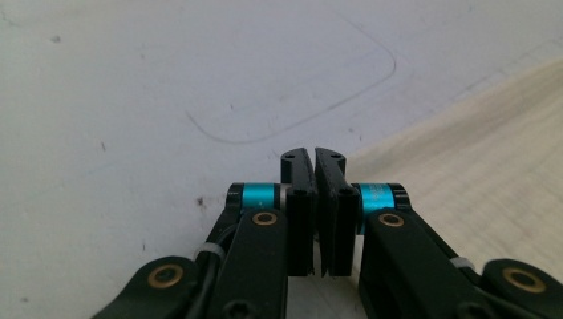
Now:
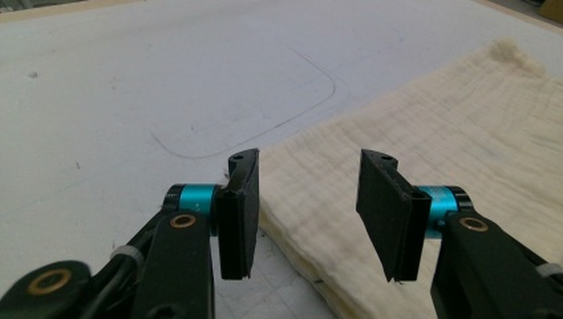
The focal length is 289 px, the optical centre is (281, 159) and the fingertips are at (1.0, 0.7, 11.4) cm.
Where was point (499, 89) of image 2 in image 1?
out of view
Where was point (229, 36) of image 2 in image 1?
out of view
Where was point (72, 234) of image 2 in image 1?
[97, 229]
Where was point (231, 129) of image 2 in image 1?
[277, 110]
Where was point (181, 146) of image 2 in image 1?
[219, 128]
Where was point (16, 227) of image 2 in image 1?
[36, 218]
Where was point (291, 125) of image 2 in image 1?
[347, 107]
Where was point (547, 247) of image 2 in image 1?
out of view
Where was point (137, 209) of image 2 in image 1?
[170, 202]
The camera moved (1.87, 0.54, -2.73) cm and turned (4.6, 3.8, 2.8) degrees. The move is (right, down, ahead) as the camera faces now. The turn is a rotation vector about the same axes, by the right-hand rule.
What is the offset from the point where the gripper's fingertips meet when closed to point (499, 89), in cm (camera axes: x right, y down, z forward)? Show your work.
Match in image 1: out of view, so can't triangulate
Estimated depth ≈ 25.6 cm
Right of the camera ≈ 19.5 cm
Down from the camera ≈ -6.3 cm
From the fingertips = (right, down, depth) - fingertips = (19.5, -6.3, 25.6) - (1.0, 0.7, 11.4) = (18.5, -7.0, 14.2) cm
Between the fingers? no
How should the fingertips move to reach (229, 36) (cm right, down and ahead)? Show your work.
Match in image 1: out of view, so can't triangulate
Estimated depth ≈ 27.0 cm
Right of the camera = (x - centre x) × depth / focal length = (229 - 281) × 27.0 / 289 = -4.9 cm
Down from the camera = (y - centre y) × depth / focal length = (36 - 159) × 27.0 / 289 = -11.5 cm
From the fingertips = (right, down, depth) - fingertips = (-4.9, -11.5, 27.0) - (1.0, 0.7, 11.4) = (-5.9, -12.2, 15.6) cm
Between the fingers? no
